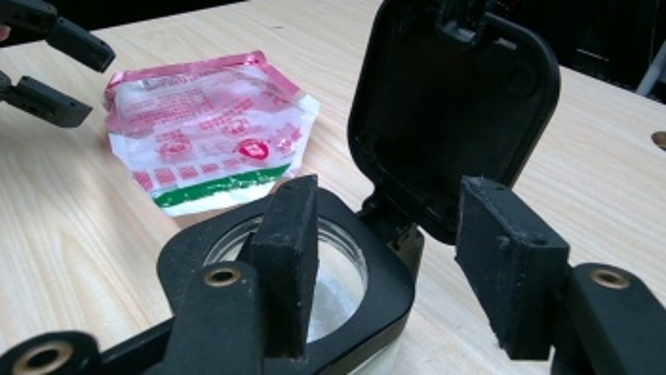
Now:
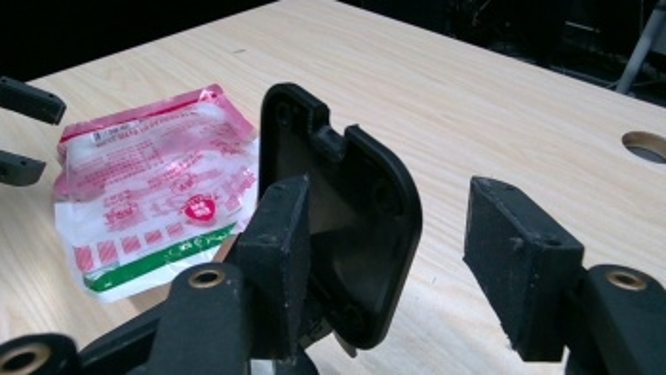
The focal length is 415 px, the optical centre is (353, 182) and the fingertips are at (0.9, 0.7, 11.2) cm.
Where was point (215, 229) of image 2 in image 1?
[270, 167]
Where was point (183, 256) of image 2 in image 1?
[239, 187]
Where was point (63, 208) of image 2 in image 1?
[117, 139]
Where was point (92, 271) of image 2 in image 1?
[152, 191]
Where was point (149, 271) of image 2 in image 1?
[207, 196]
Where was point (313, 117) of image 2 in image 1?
[443, 11]
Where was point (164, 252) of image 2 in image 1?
[221, 181]
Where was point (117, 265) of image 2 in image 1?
[175, 188]
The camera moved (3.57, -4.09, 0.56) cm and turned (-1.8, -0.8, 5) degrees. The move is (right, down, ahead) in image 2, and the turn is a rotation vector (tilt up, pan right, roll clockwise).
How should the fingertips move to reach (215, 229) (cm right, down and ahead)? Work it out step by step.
Same point in image 1: (270, 167)
Lens distortion: small
Without the rotation = (270, 167) rotated by (1.8, 0.8, -5) degrees = (274, 161)
Parallax in y = 161 − 229 = -68 px
Pixels from centre = 161 − 182 = -21 px
Depth = (focal length × move down − pixels from centre × move ahead) / parallax = (415 × (-4.09) − (-21) × 0.56) / (-68) = (-1697.35 − (-11.76)) / (-68) = -1685.59 / (-68) = 24.8 cm
Right of the camera = (x − centre x) × depth / focal length = (215 − 353) × 24.8 / 415 = -8.2 cm
Down from the camera = (y − centre y) × depth / focal length = (229 − 182) × 24.8 / 415 = 2.8 cm
Offset = (right, down, depth) − fingertips = (-8.2, 2.8, 24.8) − (0.9, 0.7, 11.2) = (-9.1, 2.1, 13.6) cm
Between the fingers? no
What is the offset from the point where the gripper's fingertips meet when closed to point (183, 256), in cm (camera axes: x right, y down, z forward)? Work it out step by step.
Same point in image 1: (239, 187)
Lens distortion: small
Without the rotation = (239, 187) rotated by (1.8, 0.8, -5) degrees = (246, 184)
Parallax in y = 184 − 256 = -72 px
Pixels from centre = 184 − 182 = 2 px
Depth = (focal length × move down − pixels from centre × move ahead) / parallax = (415 × (-4.09) − 2 × 0.56) / (-72) = (-1697.35 − 1.12) / (-72) = -1698.47 / (-72) = 23.6 cm
Right of the camera = (x − centre x) × depth / focal length = (183 − 353) × 23.6 / 415 = -9.7 cm
Down from the camera = (y − centre y) × depth / focal length = (256 − 182) × 23.6 / 415 = 4.2 cm
Offset = (right, down, depth) − fingertips = (-9.7, 4.2, 23.6) − (0.9, 0.7, 11.2) = (-10.6, 3.5, 12.4) cm
Between the fingers? no
